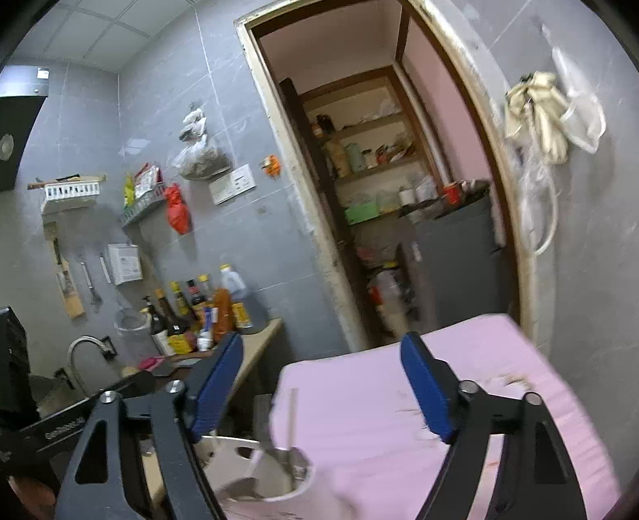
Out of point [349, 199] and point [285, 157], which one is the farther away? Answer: Point [349, 199].
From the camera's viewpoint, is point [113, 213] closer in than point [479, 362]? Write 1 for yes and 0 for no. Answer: 0
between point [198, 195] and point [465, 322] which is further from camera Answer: Point [198, 195].
